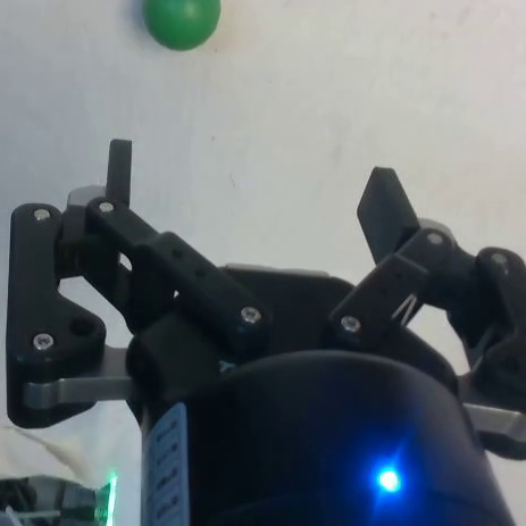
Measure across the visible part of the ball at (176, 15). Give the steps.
Physical size ≈ 4.1 cm
Endpoints: (143, 15), (219, 15)
Apparent size = 219 − 143 = 76 px
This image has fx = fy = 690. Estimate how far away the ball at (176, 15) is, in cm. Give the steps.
Distance = focal length × physical size ÷ apparent size = 690 × 4.1 ÷ 76 = 37.2 cm
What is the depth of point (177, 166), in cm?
47.0
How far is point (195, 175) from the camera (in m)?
0.474
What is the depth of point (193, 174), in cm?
47.3
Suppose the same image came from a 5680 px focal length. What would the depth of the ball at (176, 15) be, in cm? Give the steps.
Distance = focal length × physical size ÷ apparent size = 5680 × 4.1 ÷ 76 = 306.4 cm
